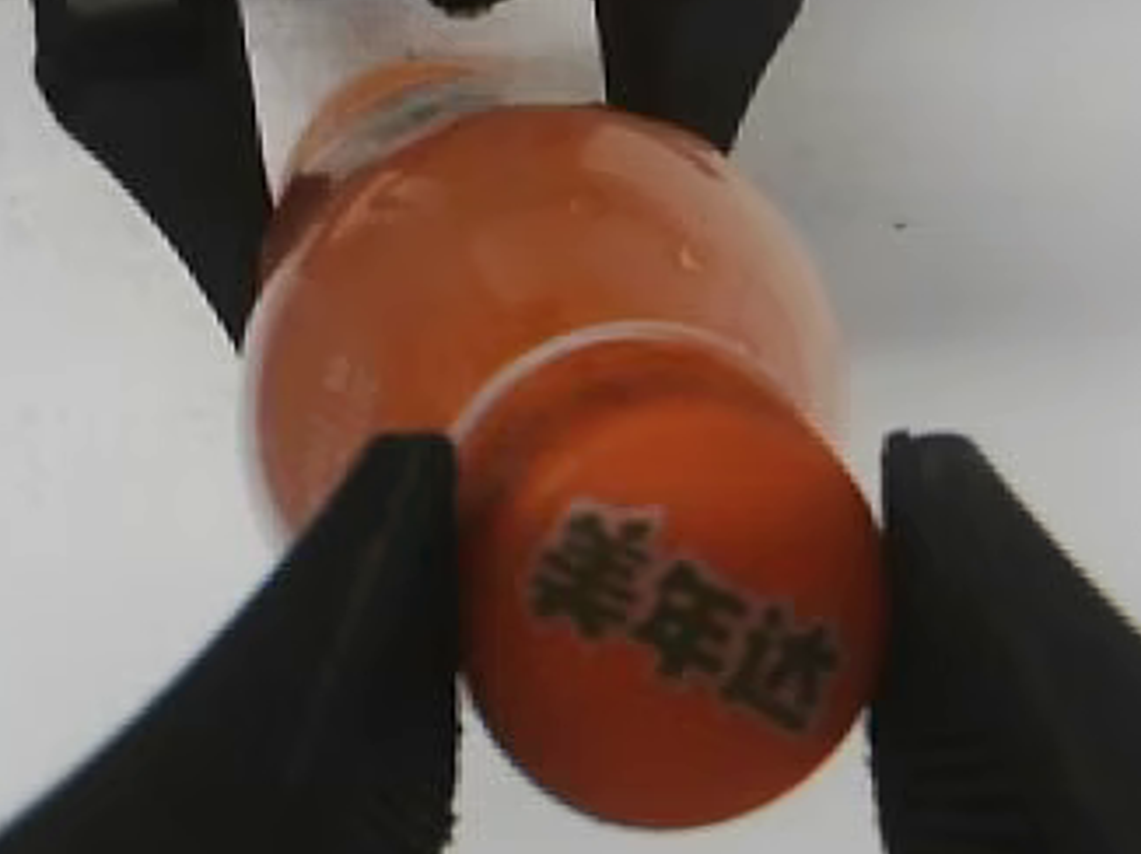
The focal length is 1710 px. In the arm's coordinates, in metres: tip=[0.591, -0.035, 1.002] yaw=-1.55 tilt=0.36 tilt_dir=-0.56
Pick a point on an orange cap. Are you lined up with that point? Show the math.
Orange cap: at (677, 621)
Where the gripper would land: (673, 576)
Offset right in the image: about -0.002 m
Offset up in the image: about 0.001 m
Image right, in the arm's axes = (cos(yaw), sin(yaw)) = (cos(-1.55), sin(-1.55)) = (0.021, -1.000)
Image up, in the arm's axes = (-sin(yaw), cos(yaw)) = (1.000, 0.021)
Move = offset right * image right + offset up * image up = -0.002 * (0.021, -1.000) + 0.001 * (1.000, 0.021) = (0.001, 0.002) m
Target = tip + move = (0.591, -0.035) + (0.001, 0.002) = (0.592, -0.033) m
Distance to move = sqrt(0.001^2 + 0.002^2) = 0.002 m
Lined up (within 0.02 m)? 0.002 < 0.02, so yes
